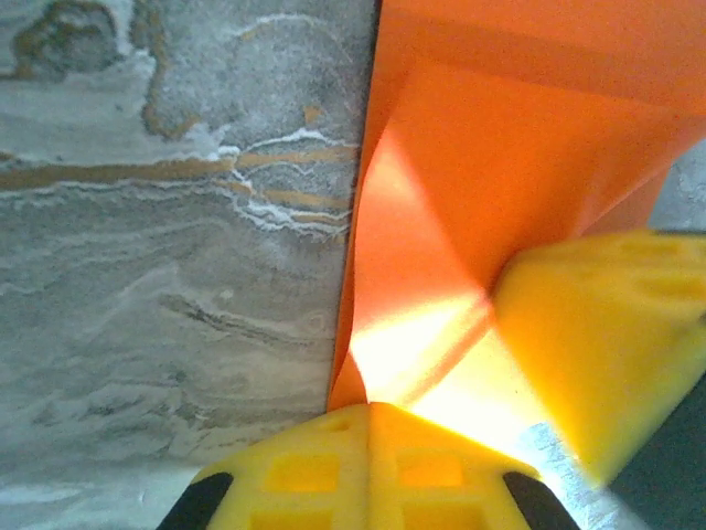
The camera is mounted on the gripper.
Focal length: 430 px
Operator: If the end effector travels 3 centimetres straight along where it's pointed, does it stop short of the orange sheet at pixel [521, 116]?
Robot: No
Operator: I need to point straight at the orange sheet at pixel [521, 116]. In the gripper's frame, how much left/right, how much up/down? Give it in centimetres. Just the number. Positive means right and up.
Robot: (+2.8, +6.2)
